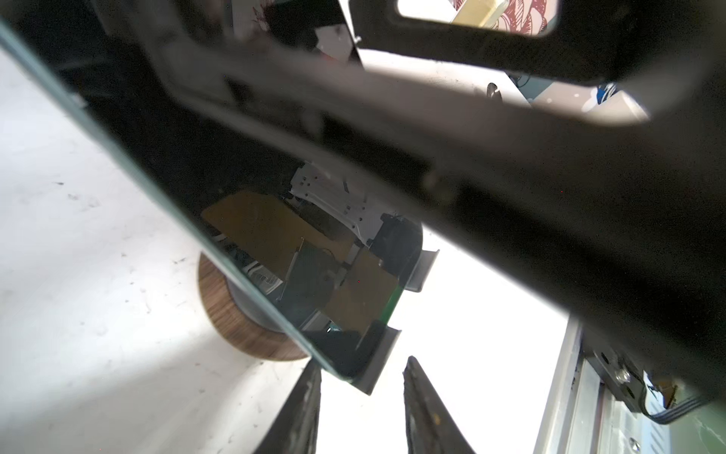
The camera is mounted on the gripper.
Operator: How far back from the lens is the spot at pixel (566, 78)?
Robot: 7.9 centimetres
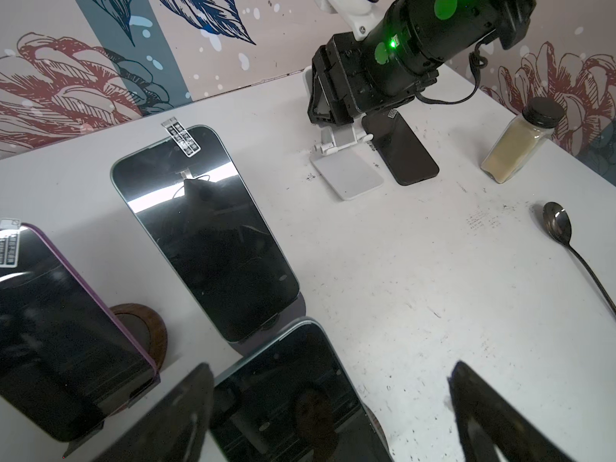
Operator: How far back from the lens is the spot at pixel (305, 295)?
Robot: 29.5 centimetres
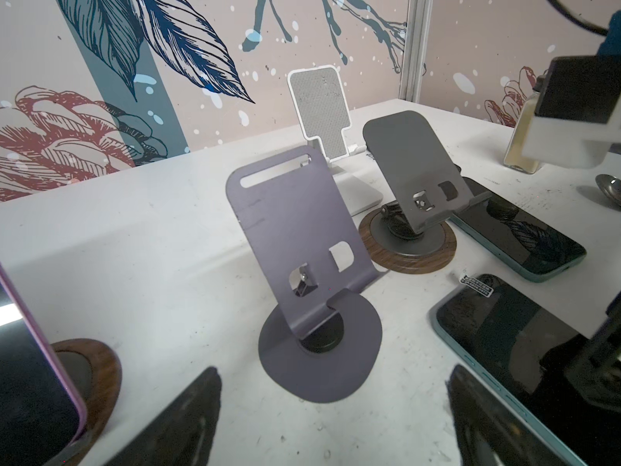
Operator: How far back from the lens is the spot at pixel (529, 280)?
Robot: 20.4 centimetres
